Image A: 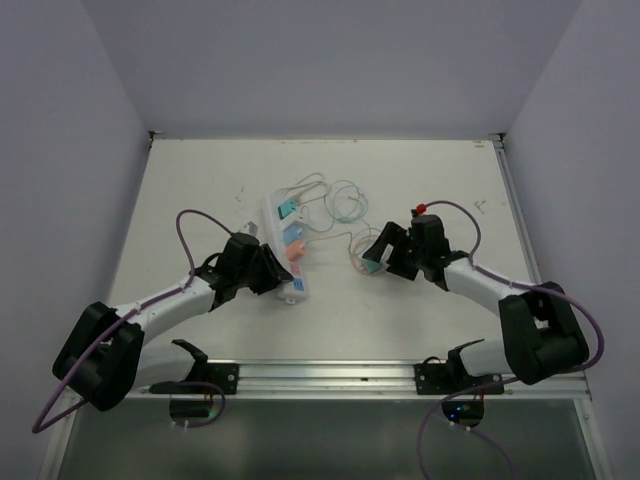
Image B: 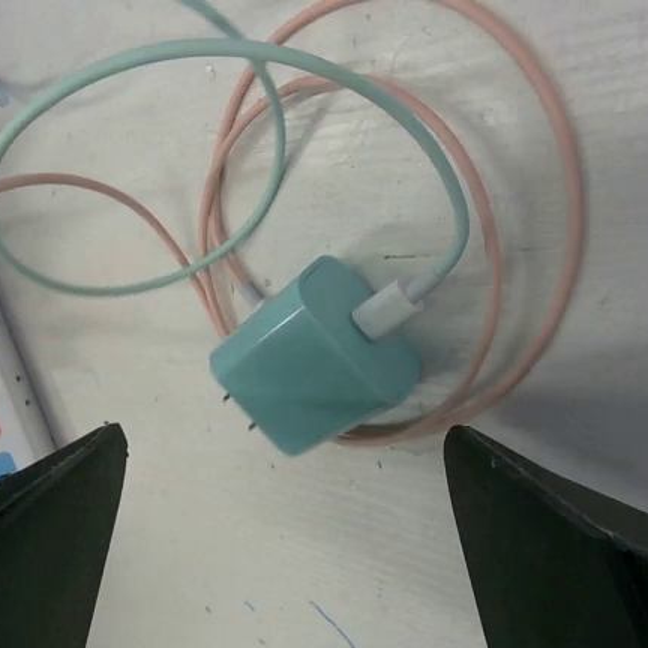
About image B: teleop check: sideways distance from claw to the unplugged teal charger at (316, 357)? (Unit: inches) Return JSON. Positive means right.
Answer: {"right_in": 0.3}
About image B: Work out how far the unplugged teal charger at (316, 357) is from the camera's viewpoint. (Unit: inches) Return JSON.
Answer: {"answer_in": 5.9}
